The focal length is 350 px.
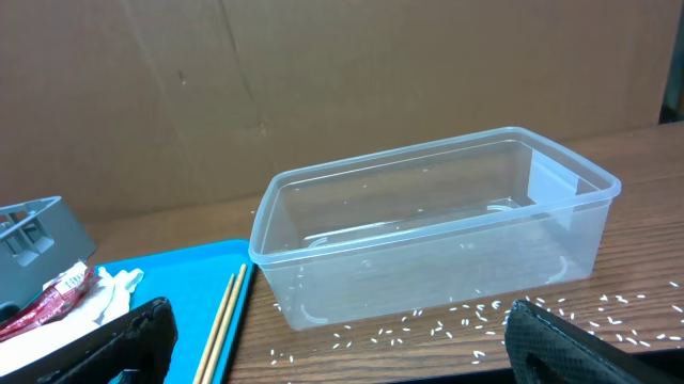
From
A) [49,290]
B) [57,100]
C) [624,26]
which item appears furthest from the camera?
[57,100]

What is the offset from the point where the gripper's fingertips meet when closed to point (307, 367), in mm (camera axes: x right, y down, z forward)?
(-27, 119, 204)

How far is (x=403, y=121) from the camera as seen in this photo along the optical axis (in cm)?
59.2

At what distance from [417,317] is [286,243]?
0.547ft

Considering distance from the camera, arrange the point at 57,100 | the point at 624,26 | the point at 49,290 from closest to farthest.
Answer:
the point at 49,290 → the point at 624,26 → the point at 57,100

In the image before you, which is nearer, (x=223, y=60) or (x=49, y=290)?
(x=49, y=290)

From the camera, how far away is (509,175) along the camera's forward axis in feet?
1.456

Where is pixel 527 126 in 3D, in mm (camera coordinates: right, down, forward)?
(324, -111, 593)

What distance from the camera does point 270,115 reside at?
1.943 ft

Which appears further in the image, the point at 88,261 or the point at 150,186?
the point at 150,186

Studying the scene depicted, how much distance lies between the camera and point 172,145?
621 mm

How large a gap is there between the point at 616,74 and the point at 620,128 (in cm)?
9.9

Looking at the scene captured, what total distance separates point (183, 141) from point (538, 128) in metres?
0.622

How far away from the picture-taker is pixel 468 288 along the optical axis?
31.6 cm

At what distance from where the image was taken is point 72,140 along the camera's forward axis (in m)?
0.620

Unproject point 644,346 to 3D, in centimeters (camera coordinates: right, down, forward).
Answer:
(22.6, 11.5, 25.4)

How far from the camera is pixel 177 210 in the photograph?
66.9cm

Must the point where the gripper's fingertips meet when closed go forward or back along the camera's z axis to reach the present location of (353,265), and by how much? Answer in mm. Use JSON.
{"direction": "forward", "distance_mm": 197}

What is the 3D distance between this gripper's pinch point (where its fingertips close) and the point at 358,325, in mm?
252

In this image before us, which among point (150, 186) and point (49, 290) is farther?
point (150, 186)

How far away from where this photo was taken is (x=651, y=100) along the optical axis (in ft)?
1.869

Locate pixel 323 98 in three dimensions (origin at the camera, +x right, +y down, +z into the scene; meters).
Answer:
(-0.026, -0.153, 0.577)

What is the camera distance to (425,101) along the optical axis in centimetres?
57.7

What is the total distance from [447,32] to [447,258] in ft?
1.272

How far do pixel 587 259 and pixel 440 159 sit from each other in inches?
7.45

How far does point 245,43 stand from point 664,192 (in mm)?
600

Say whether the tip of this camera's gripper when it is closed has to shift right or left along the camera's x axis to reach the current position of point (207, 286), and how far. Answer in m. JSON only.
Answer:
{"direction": "left", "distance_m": 0.161}
